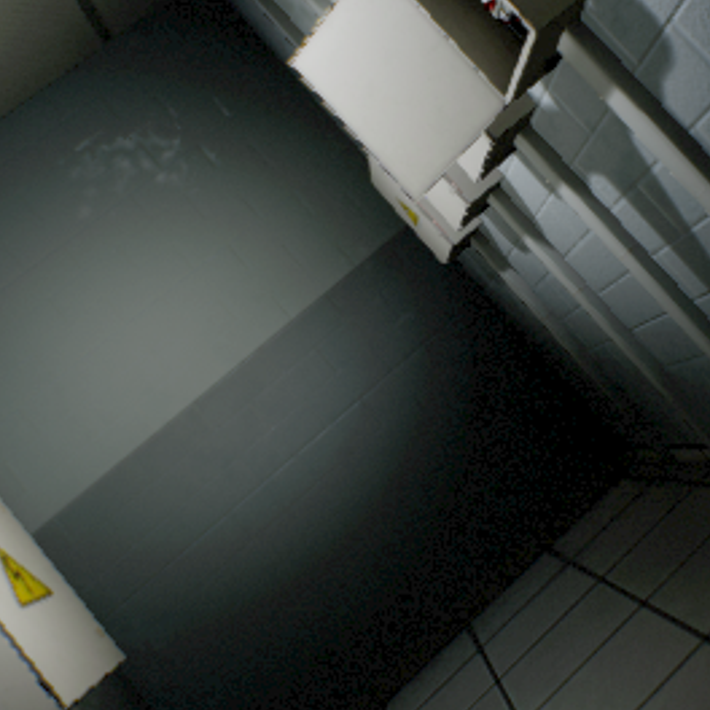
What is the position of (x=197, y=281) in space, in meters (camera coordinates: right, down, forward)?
(-0.74, -0.38, 4.26)

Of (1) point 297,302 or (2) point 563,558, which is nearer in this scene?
(2) point 563,558

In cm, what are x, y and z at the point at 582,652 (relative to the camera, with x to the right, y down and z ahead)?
(70, 89, 266)

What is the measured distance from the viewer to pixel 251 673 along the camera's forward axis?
4066mm

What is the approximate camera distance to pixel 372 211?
14.0 feet

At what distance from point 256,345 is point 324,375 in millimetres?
352

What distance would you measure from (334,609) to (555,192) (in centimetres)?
236

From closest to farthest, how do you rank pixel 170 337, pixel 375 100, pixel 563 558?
pixel 375 100
pixel 563 558
pixel 170 337

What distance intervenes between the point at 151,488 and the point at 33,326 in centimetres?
95

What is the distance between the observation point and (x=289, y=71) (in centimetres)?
436

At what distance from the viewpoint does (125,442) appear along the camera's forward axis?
4.19 m

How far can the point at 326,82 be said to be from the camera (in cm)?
220

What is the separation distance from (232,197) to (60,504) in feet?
5.32

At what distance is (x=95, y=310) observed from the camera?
4256 mm

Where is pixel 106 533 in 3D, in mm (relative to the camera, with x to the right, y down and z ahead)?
(-1097, 782, 4149)

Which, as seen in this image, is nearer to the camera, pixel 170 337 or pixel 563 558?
pixel 563 558

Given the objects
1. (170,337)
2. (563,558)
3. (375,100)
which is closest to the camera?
(375,100)

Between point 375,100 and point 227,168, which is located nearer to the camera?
point 375,100

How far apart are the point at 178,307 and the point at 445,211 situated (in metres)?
1.67

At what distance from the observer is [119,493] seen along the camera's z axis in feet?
13.7

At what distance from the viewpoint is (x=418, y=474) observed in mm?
4134

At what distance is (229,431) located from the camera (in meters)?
4.18

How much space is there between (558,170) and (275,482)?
7.62 feet
